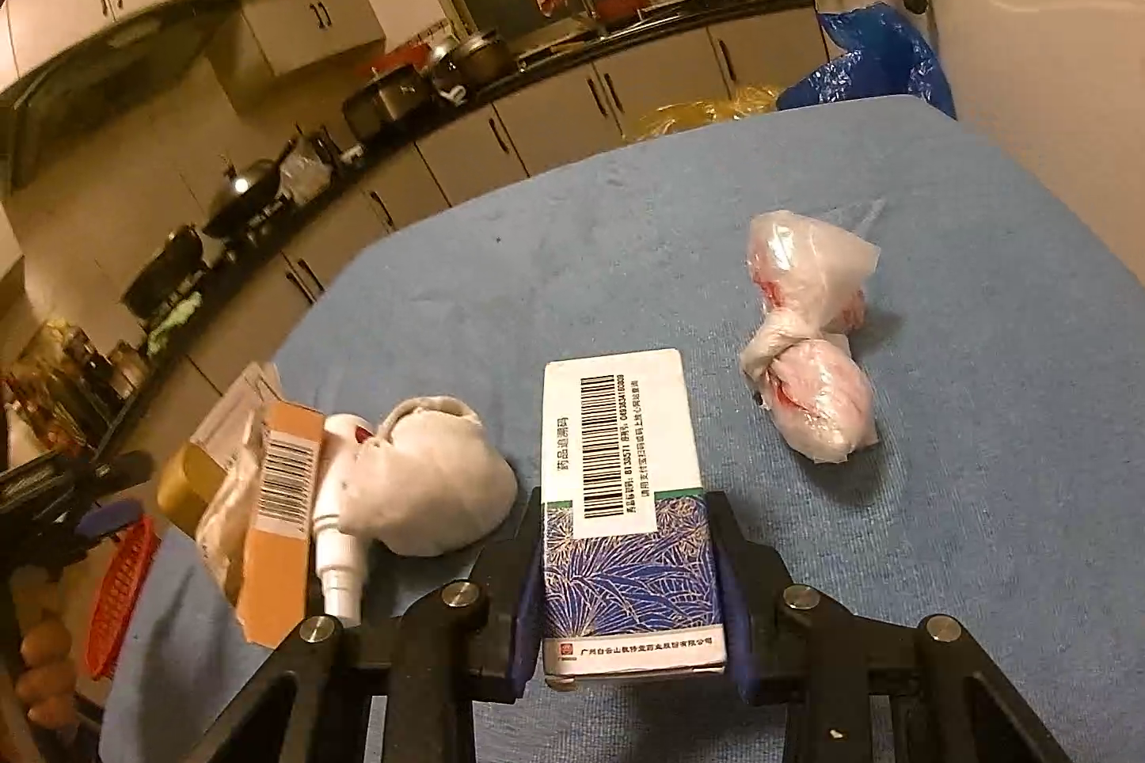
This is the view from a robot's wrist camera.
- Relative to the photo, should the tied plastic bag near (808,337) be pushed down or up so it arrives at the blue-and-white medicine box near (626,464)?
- Down.
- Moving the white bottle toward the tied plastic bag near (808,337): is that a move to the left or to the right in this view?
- Right.
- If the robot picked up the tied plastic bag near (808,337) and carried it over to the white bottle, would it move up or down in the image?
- Down.
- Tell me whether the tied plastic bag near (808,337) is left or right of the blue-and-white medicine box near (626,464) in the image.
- Right.
